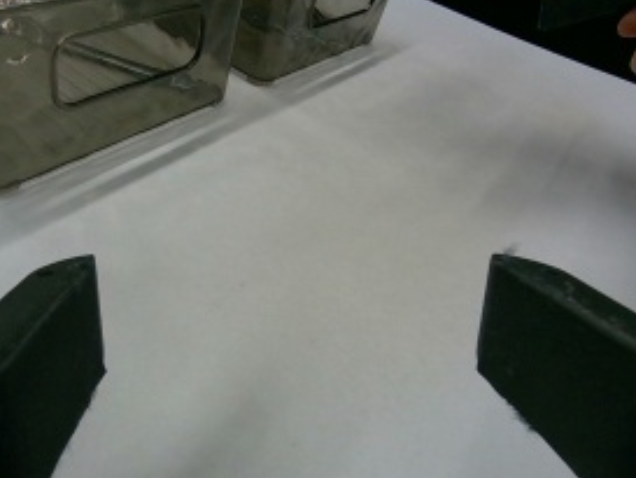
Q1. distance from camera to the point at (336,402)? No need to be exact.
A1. 0.18 metres

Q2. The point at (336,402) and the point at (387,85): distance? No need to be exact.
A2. 0.26 metres

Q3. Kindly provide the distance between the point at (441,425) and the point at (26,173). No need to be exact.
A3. 0.19 metres

